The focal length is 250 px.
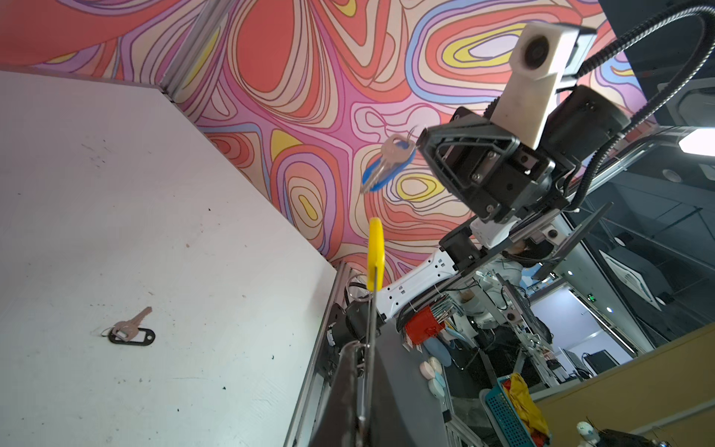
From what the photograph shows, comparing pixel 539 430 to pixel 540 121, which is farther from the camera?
pixel 539 430

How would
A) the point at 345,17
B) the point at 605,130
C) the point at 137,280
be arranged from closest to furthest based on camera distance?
1. the point at 605,130
2. the point at 137,280
3. the point at 345,17

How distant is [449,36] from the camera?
642 mm

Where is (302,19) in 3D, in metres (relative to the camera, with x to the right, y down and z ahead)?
(-0.154, -0.499, 0.668)

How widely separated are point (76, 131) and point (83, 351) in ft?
1.226

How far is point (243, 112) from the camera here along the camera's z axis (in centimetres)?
76.3

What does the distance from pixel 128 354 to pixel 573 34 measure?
54.5 centimetres

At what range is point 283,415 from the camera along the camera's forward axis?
417 millimetres

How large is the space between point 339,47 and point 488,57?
392 millimetres

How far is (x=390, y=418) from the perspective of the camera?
0.063m

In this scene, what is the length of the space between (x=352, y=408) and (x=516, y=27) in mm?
838

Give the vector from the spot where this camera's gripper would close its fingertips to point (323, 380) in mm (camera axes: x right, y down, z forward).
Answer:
(-76, 263, 426)

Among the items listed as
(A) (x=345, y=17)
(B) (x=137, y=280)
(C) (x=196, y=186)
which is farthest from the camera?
(A) (x=345, y=17)

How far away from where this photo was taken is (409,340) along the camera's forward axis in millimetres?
888

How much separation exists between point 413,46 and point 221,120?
0.604 m

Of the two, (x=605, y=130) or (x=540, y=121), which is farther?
(x=605, y=130)

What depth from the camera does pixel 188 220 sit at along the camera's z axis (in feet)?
1.670

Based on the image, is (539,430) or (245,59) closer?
(245,59)

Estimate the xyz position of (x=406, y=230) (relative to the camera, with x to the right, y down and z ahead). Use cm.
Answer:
(15.8, 3.4, 83.6)

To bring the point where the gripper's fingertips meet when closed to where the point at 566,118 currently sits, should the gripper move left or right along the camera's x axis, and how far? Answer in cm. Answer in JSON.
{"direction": "right", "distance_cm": 20.6}

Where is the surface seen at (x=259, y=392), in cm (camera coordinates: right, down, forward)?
(-16.5, 26.6, 41.2)

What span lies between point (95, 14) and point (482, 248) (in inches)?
35.86

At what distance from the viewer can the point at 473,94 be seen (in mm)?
681

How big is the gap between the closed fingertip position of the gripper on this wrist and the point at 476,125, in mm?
203

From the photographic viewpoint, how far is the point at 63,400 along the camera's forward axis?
25.9 centimetres

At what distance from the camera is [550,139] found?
0.256 meters

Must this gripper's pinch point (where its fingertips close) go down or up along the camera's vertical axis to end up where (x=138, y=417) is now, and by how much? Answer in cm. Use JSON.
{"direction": "down", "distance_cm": 16.5}
